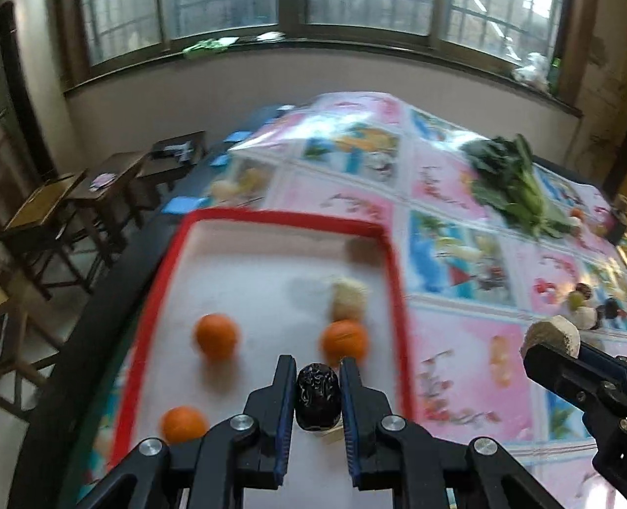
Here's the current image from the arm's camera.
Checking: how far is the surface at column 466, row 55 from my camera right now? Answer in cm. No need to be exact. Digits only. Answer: 95
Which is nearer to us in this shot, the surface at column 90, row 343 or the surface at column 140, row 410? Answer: surface at column 140, row 410
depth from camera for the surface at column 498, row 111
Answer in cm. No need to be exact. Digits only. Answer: 100
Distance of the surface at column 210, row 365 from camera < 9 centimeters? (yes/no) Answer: no
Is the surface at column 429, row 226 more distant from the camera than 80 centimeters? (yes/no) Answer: no
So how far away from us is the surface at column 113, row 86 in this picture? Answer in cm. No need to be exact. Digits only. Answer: 112
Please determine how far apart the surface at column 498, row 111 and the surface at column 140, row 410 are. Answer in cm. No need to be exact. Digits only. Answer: 141
